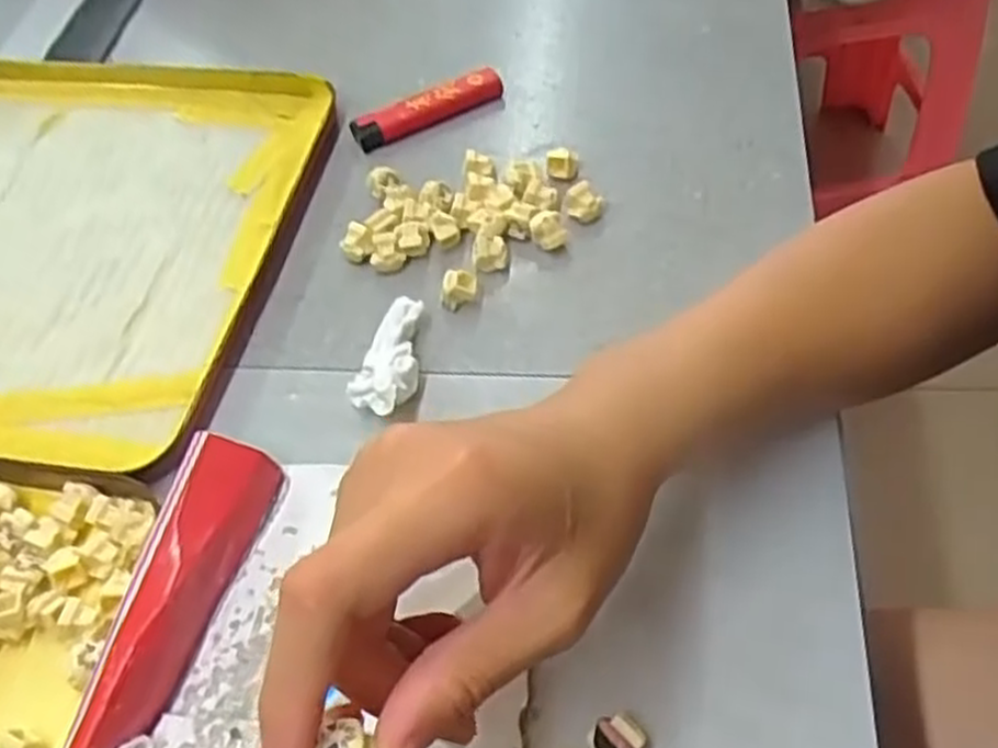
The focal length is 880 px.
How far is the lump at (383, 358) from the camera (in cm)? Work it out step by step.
Edge pixels: (422, 301), (364, 409)
Real size ~ 4.9 cm
Size in the image = sqrt((422 - 364)**2 + (409 - 301)**2) = 123 px
Depth = focal length * real size / size in the image = 880 * 4.9 / 123 = 35.1 cm
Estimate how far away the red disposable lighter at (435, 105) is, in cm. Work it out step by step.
Edge pixels: (354, 138), (500, 78)
Real size ~ 8.1 cm
Size in the image = sqrt((500 - 354)**2 + (138 - 78)**2) = 158 px
Depth = focal length * real size / size in the image = 880 * 8.1 / 158 = 45.1 cm
